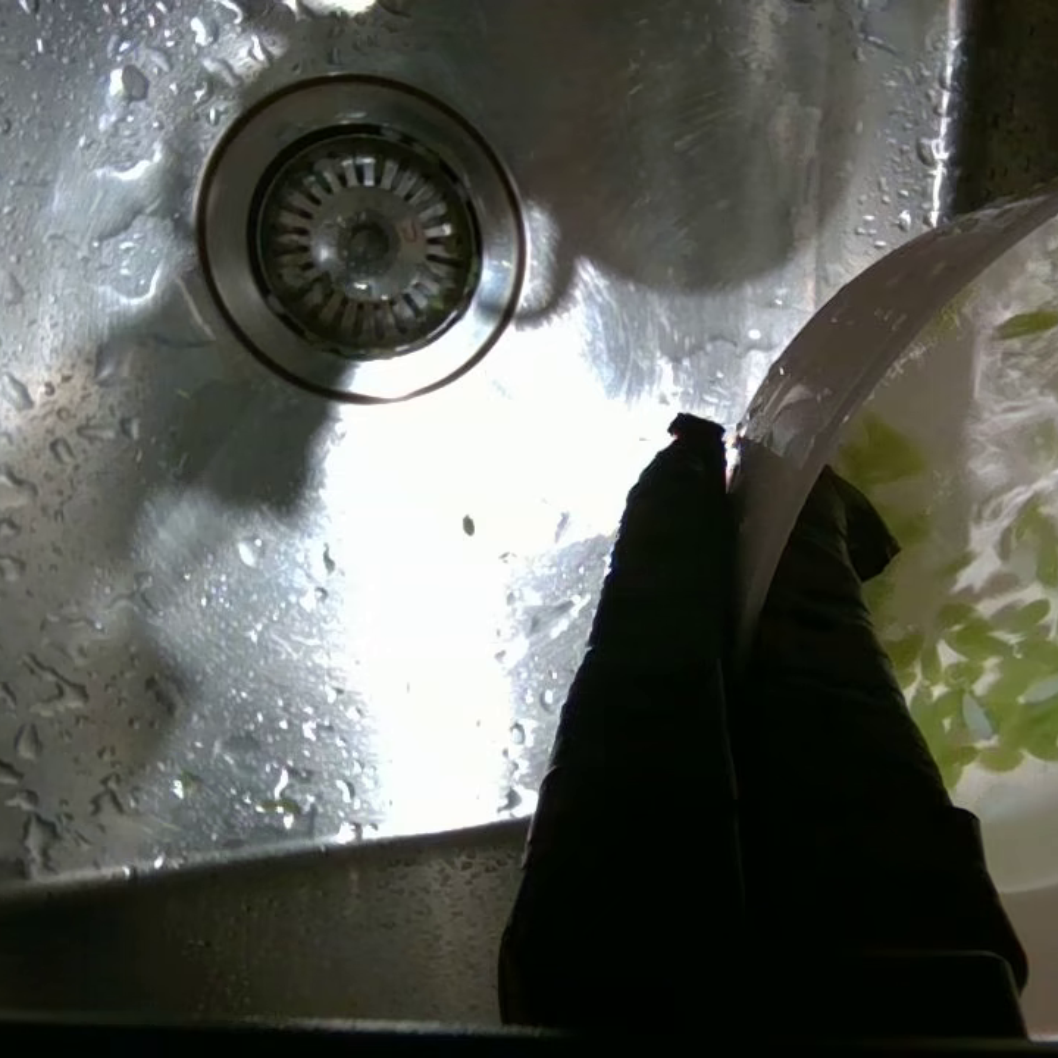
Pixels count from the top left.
> Grasp planning: width of the drain at (356, 203)? No need to be exact.
I'd estimate 115 millimetres.
